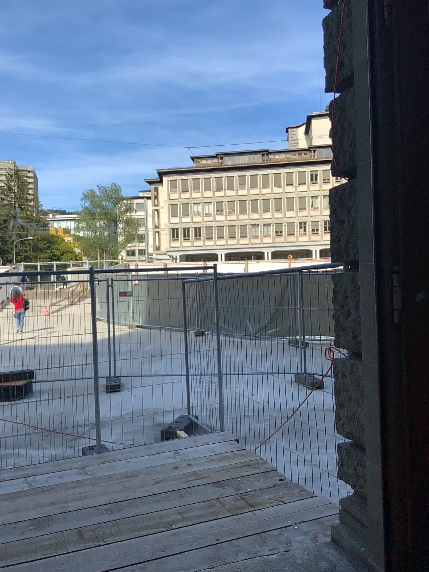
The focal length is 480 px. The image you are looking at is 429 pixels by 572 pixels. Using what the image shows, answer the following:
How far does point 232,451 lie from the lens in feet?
14.4

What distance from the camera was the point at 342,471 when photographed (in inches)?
113

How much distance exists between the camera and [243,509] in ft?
10.7

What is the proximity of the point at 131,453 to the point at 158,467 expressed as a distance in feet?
1.84

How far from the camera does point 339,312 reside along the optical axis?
2824mm

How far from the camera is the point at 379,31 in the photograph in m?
1.96

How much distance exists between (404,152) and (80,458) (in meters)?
3.89

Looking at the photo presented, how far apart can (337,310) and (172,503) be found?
71.9 inches

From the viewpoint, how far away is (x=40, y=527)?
3.12m

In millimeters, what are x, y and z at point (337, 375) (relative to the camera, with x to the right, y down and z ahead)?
(742, 573, 2861)

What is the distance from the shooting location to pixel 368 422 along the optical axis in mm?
2463

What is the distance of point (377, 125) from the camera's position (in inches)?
78.3

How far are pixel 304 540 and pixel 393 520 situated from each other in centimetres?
106

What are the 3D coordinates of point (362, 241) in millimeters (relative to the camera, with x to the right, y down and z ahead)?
(761, -197, 2447)

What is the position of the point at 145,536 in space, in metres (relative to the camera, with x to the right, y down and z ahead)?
(-0.42, 1.59, 2.96)

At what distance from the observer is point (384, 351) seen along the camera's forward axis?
2.00 m

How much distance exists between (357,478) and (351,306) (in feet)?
3.08
